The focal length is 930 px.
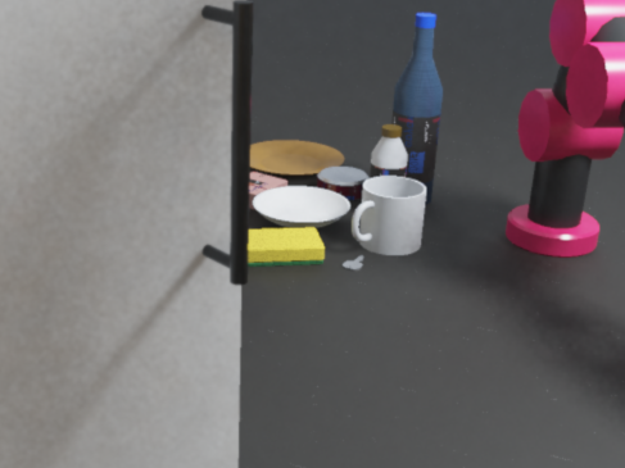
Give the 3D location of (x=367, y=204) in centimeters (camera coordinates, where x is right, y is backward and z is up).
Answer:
(7.8, -131.8, 4.2)

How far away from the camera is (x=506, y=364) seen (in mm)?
1079

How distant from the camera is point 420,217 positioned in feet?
4.410

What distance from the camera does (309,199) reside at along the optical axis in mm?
1500

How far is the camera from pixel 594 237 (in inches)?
54.19

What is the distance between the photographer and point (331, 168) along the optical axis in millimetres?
1575

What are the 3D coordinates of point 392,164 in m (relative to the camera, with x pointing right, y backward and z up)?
(0.121, -1.433, 0.106)

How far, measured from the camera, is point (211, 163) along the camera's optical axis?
55.5 centimetres

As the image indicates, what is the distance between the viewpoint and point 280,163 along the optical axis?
5.521 ft

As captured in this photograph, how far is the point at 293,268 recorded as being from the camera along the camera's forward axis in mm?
1289

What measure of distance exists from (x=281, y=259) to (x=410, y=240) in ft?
0.630

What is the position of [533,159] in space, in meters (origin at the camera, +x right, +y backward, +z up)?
(0.315, -1.346, 0.106)

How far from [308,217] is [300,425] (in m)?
0.551

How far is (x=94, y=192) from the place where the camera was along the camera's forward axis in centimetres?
50.0

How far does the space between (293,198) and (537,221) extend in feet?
1.250

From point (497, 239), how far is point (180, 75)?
0.972m
